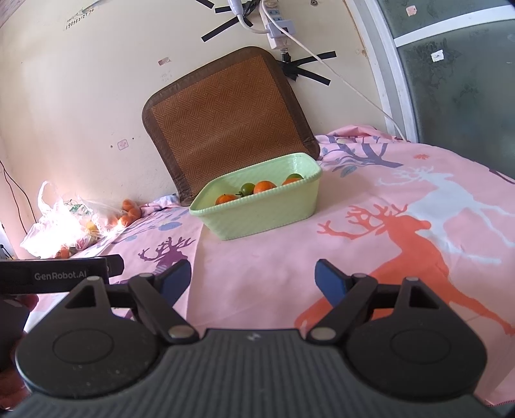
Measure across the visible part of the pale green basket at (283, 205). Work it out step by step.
Real span ~ 14.3 cm
Edges: (198, 216), (319, 179)
Apparent span = sqrt((319 - 198)**2 + (216 - 179)**2) = 127 px
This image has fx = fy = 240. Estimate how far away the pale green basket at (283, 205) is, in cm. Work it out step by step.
Depth = focal length * real span / apparent span = 240 * 14.3 / 127 = 27.0 cm
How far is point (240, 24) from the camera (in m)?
0.493
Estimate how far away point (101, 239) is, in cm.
52.0
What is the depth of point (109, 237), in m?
0.507
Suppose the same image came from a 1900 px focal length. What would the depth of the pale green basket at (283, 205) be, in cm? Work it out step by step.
Depth = focal length * real span / apparent span = 1900 * 14.3 / 127 = 213.9 cm
